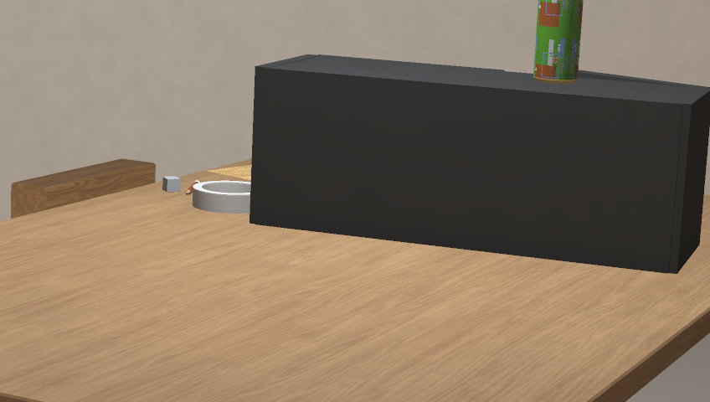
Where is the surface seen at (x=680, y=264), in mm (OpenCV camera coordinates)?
(370, 72, 1943)

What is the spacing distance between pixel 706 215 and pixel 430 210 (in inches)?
18.50

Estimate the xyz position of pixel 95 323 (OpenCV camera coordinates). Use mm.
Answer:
(-243, 115, 1601)

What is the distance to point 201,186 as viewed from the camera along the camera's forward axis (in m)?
2.188

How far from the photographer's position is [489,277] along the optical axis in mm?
1864

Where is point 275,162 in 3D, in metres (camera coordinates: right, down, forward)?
(-0.097, -0.047, 2.063)

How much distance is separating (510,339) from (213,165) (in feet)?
11.669

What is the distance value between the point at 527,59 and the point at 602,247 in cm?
332.2

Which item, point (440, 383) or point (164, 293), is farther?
point (164, 293)

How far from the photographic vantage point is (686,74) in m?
5.322

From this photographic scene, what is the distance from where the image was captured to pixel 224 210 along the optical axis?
7.037ft

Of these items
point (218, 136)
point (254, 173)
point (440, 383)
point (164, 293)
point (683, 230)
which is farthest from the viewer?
point (218, 136)

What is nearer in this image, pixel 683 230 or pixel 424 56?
pixel 683 230

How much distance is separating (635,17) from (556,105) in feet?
11.191

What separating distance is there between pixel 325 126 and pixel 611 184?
34.8 centimetres

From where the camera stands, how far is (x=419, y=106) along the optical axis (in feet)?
6.532

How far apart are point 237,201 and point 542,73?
16.36 inches

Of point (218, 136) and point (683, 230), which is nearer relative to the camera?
point (683, 230)

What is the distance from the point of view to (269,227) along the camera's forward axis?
6.800 ft

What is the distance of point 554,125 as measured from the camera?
76.44 inches

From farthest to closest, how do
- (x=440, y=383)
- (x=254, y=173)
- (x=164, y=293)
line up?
(x=254, y=173)
(x=164, y=293)
(x=440, y=383)

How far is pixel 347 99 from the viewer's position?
79.49 inches

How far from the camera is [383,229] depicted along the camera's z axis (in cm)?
203.0
